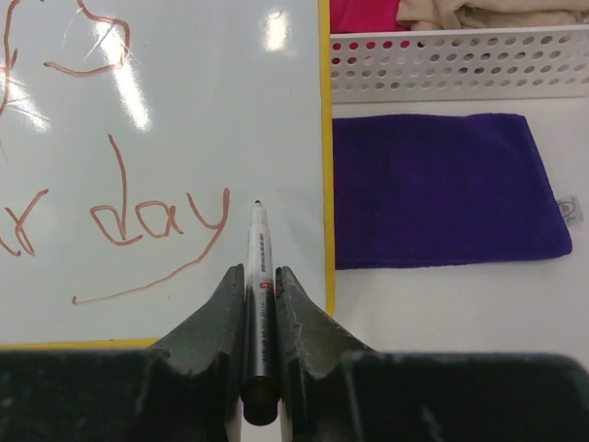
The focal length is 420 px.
How much distance separates the camera from pixel (x=572, y=166)? (Unit: centimeters) Answer in JSON.
Answer: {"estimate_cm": 38.8}
Camera distance of pixel (x=73, y=137)? (Unit: centimeters) Answer in JSON.
Answer: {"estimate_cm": 23.4}
How much is the distance from the whiteboard at (x=178, y=109) to pixel (x=62, y=328)? (Unit: centimeters) Answer in JSON.
Answer: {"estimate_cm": 17.0}
Tell me the distance between the camera and pixel (x=62, y=328). (Unit: centimeters) Answer in JSON.
Answer: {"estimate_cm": 27.4}
With the marker at (x=259, y=239) as zero, what's the depth of the whiteboard at (x=178, y=109)? (Unit: centimeters) Answer in JSON.
Answer: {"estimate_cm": 6.9}
How far does pixel (x=27, y=18) lie from the point of view of this shot? (Unit: centimeters) Answer in JSON.
Answer: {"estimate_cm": 21.3}
Looking at this photo, what's the depth of pixel (x=95, y=311)? (Unit: centimeters) Answer in JSON.
Answer: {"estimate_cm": 27.1}
